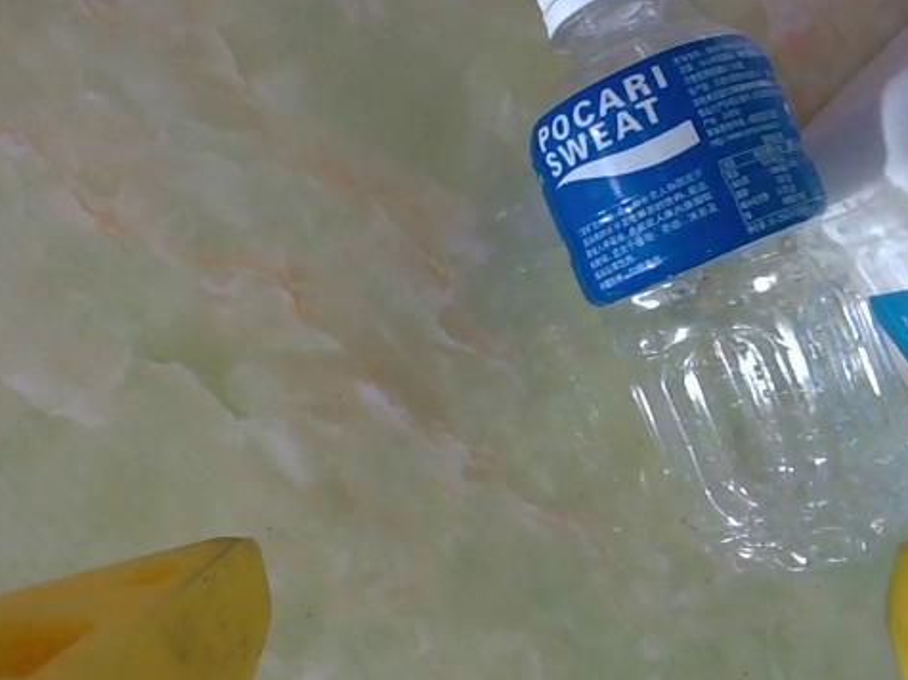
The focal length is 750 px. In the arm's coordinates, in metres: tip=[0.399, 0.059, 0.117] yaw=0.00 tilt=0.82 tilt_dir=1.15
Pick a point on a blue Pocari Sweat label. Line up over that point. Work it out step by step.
Blue Pocari Sweat label: at (681, 180)
Where the gripper would land: (413, 499)
Gap right in the picture ≈ 0.041 m
Gap up in the picture ≈ 0.069 m
Picture right, in the arm's axes = (cos(yaw), sin(yaw)) = (cos(0.00), sin(0.00)) = (1.000, 0.000)
Picture up, in the arm's axes = (-sin(yaw), cos(yaw)) = (0.000, 1.000)
Move = gap right × picture right + gap up × picture up = 0.041 × (1.000, 0.000) + 0.069 × (0.000, 1.000) = (0.041, 0.069) m
Target = tip + move = (0.399, 0.059) + (0.041, 0.069) = (0.440, 0.128) m
Length of the move = √(0.041² + 0.069²) = 0.080 m
Lined up before moving (within 0.02 m)? 0.080 ≥ 0.02, so no
